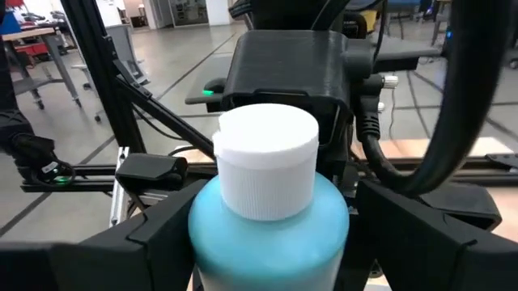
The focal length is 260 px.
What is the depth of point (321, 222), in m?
0.072
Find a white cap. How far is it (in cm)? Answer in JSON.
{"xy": [268, 169], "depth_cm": 6.0}
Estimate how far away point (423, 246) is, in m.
0.069
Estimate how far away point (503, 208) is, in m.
0.388
